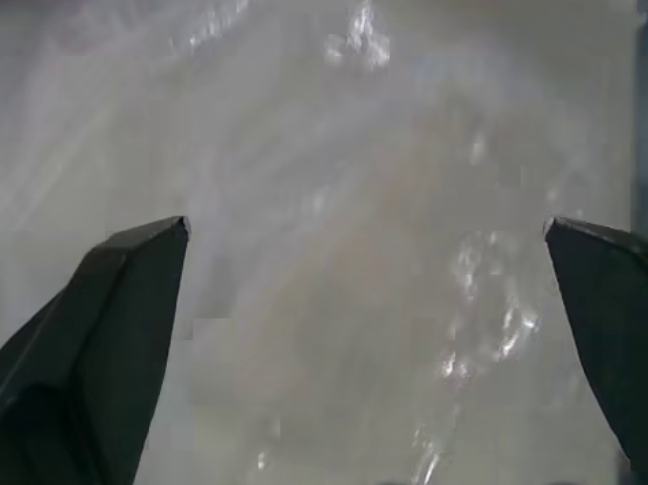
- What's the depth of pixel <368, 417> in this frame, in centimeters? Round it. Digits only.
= 16
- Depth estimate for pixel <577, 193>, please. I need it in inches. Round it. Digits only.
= 9
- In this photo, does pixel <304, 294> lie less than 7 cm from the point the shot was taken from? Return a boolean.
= False
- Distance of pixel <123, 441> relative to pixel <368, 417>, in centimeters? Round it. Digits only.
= 10
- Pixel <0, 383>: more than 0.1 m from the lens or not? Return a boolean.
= False
